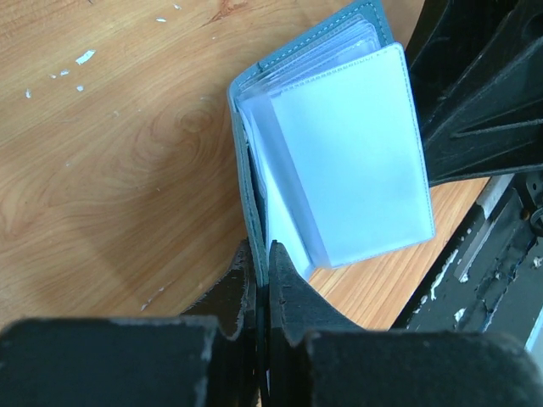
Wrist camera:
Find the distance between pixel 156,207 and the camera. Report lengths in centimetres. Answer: 15.7 cm
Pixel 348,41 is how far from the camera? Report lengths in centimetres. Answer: 14.8 cm
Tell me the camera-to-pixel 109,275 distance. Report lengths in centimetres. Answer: 14.6 cm
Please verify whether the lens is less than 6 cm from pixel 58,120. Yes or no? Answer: No
